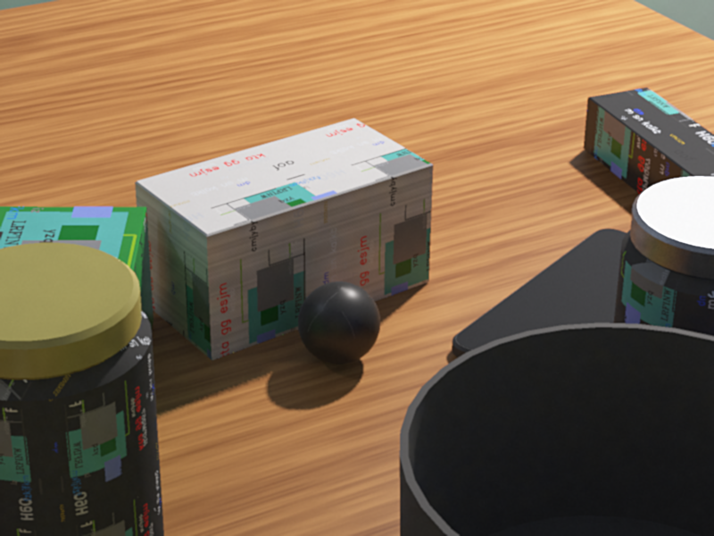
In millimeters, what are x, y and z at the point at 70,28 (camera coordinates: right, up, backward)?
(-207, 173, -1171)

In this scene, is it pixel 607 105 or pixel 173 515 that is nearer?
pixel 173 515

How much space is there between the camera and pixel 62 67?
3.632 feet

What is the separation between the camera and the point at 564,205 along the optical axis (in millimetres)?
935

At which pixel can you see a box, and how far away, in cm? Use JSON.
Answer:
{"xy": [284, 231], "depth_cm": 78.0}

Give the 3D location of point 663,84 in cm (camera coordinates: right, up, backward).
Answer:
(20.6, 12.3, -109.1)

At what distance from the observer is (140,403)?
56.0 centimetres

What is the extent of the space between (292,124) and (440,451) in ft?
1.460

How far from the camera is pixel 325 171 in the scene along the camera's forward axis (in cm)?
81.2

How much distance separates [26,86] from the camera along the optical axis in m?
1.078

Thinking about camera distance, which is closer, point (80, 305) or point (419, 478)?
point (80, 305)

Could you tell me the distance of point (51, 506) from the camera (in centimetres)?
55.3

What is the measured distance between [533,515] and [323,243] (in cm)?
19.2

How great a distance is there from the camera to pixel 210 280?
0.765m

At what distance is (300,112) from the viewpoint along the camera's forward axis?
1.046 meters

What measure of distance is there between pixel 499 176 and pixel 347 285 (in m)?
0.222

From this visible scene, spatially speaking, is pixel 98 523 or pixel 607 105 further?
pixel 607 105

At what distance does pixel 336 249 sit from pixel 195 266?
75mm
